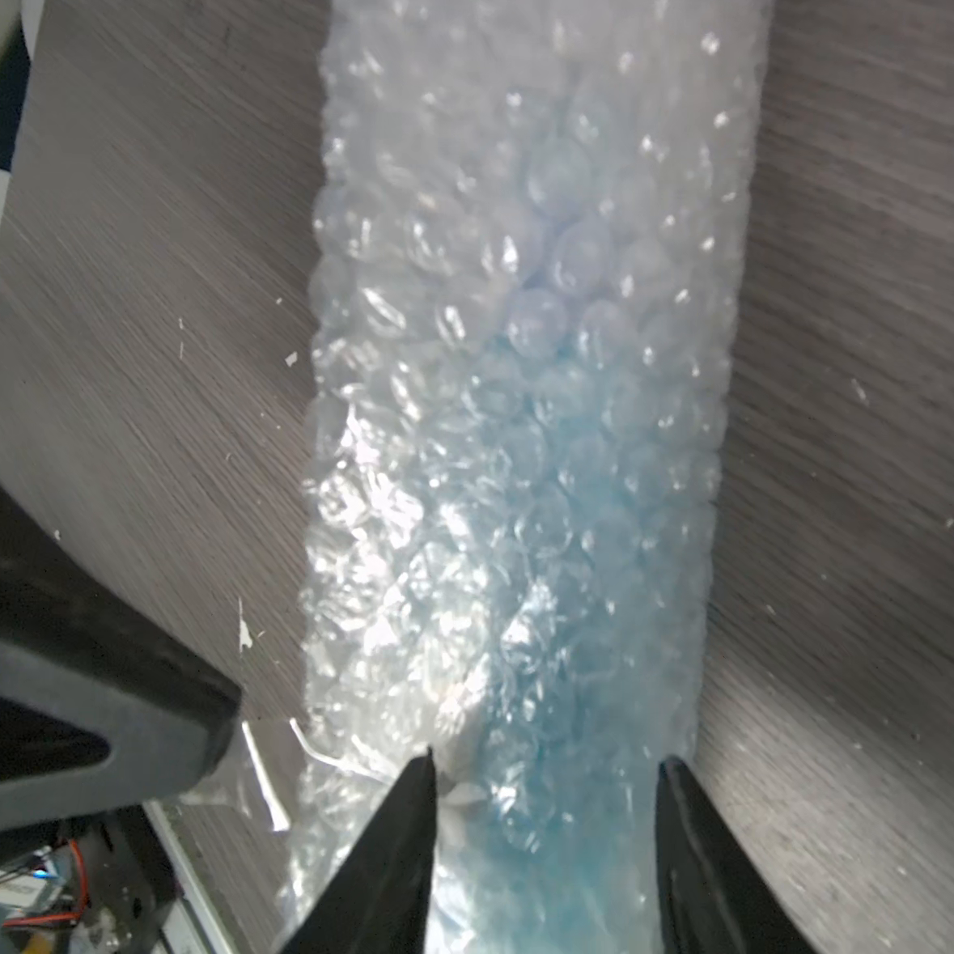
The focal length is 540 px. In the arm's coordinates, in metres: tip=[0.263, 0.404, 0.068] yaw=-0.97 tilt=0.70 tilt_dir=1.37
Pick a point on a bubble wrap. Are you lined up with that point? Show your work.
Bubble wrap: at (532, 207)
Going straight down, the gripper lands at: (661, 688)
Offset right in the image ≈ 0.001 m
Offset up in the image ≈ 0.089 m
Image right, in the arm's axes = (cos(yaw), sin(yaw)) = (cos(-0.97), sin(-0.97)) = (0.565, -0.825)
Image up, in the arm's axes = (-sin(yaw), cos(yaw)) = (0.825, 0.565)
Move = offset right × image right + offset up × image up = 0.001 × (0.565, -0.825) + 0.089 × (0.825, 0.565) = (0.074, 0.049) m
New position = tip + move = (0.263, 0.404) + (0.074, 0.049) = (0.337, 0.453) m
Distance to move = √(0.074² + 0.049²) = 0.089 m
Lined up (within 0.02 m)? 0.089 ≥ 0.02, so no
